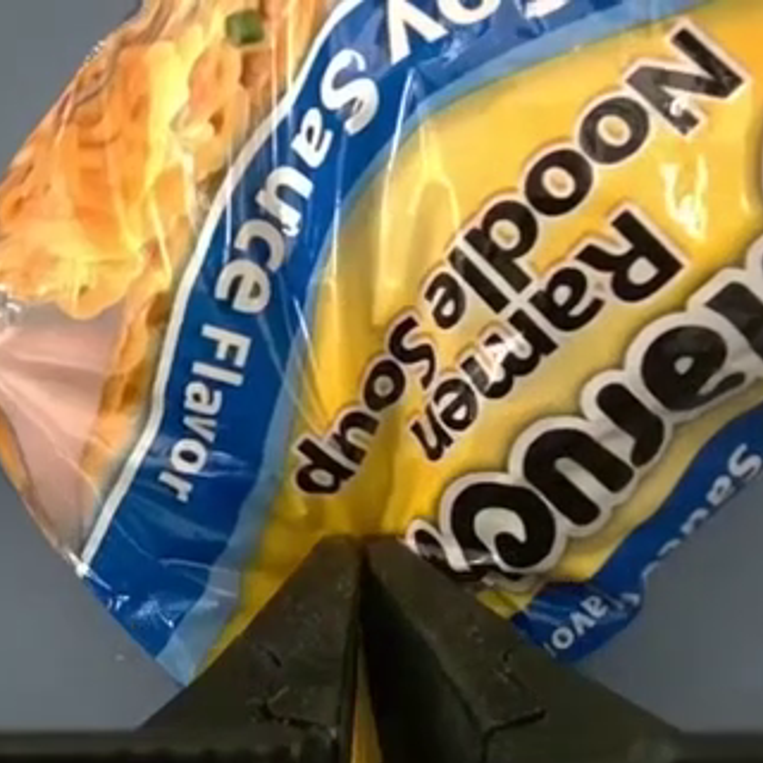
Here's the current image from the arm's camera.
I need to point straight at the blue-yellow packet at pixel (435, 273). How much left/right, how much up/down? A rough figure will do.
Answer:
right by 1 cm, up by 4 cm
